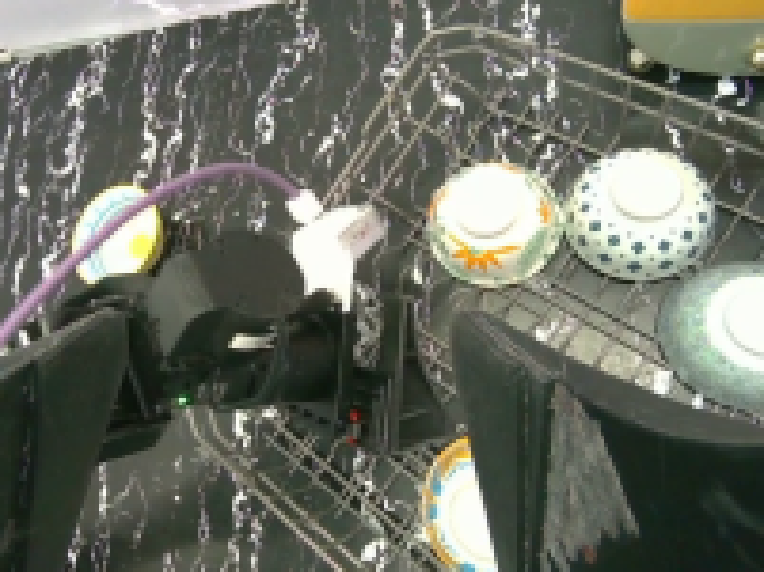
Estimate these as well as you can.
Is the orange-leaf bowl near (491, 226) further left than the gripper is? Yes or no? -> no
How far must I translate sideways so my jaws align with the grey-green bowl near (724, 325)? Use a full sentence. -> I need to move sideways to line up with the grey-green bowl near (724, 325), and the move is 29.9 cm right.
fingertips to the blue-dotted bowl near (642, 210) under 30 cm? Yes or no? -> no
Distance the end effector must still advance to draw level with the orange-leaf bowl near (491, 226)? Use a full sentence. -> To be level with the orange-leaf bowl near (491, 226), the gripper must still advance 23.8 cm.
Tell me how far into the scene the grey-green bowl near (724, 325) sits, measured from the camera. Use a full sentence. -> As far as I can tell, the grey-green bowl near (724, 325) is 39.8 cm from the camera.
